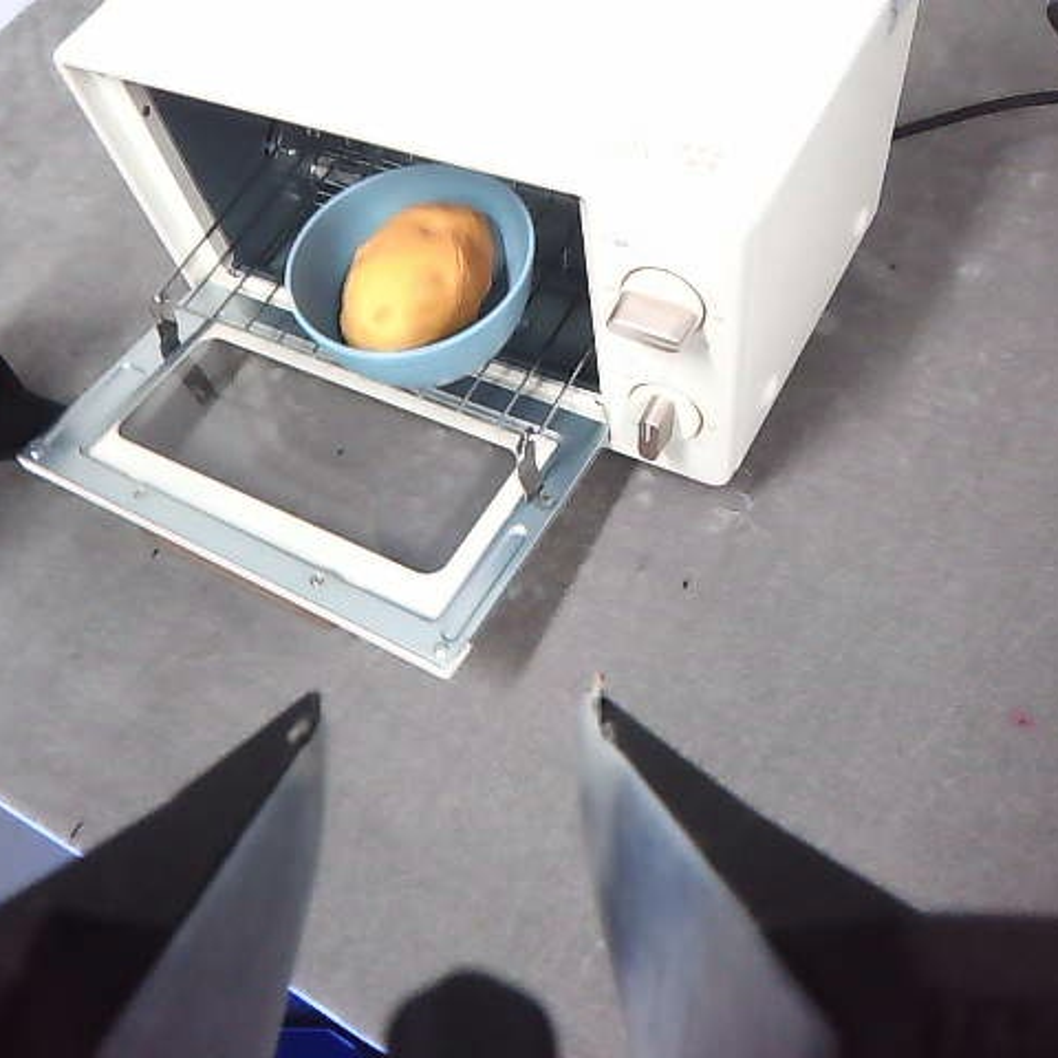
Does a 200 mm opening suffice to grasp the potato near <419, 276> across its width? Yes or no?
yes
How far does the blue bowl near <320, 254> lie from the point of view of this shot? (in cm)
47.5 cm
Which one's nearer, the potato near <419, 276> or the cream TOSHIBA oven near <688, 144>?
the cream TOSHIBA oven
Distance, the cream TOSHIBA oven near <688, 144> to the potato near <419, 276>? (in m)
0.126 m
